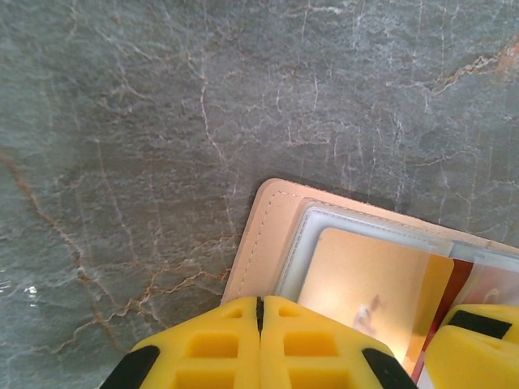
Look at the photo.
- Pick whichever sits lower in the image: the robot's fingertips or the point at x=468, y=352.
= the point at x=468, y=352
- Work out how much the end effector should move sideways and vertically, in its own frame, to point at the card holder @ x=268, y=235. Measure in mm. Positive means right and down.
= 2, -23
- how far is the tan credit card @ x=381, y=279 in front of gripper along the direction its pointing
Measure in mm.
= 14
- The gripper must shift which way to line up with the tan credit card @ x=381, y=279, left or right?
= right
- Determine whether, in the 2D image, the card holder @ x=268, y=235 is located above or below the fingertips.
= above
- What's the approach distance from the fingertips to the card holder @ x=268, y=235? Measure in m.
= 0.006
